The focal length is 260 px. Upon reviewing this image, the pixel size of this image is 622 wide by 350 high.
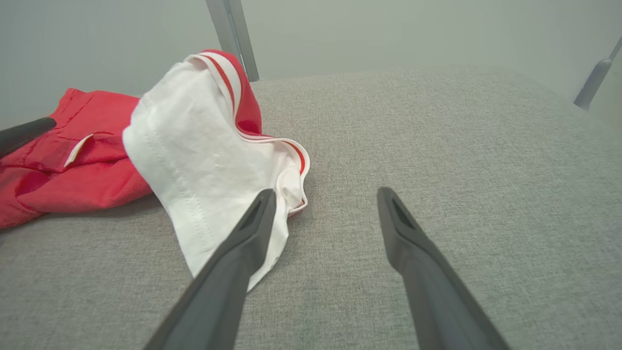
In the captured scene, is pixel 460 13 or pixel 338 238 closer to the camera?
pixel 338 238

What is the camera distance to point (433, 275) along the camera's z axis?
0.225 feet

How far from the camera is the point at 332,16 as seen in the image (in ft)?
1.769

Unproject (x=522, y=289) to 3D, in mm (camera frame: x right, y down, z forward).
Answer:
(119, 65, 138)

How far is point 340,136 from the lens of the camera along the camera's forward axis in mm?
241

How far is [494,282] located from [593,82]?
35.15 inches

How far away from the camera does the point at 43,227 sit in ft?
0.637

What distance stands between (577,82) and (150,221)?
1.009m

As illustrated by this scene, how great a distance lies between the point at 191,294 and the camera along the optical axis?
0.209 ft

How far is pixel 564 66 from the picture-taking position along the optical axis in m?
0.617

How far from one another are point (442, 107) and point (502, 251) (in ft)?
0.547

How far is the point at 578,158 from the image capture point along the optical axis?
0.671ft

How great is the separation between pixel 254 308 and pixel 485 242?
148 mm

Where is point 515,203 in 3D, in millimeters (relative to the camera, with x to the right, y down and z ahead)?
(146, 20, 176)

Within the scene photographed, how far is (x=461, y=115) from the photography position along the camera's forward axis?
256 mm

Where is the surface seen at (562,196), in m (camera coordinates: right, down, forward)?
(0.186, 0.016, 0.178)

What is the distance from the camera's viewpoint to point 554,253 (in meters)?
0.150

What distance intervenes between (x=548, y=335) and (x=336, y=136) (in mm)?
195

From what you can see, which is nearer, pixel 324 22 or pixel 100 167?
pixel 100 167

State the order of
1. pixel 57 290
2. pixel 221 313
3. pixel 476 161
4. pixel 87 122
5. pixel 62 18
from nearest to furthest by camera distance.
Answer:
pixel 221 313, pixel 57 290, pixel 476 161, pixel 87 122, pixel 62 18

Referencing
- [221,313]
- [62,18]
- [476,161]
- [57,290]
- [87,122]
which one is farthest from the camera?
[62,18]

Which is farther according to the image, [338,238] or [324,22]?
[324,22]
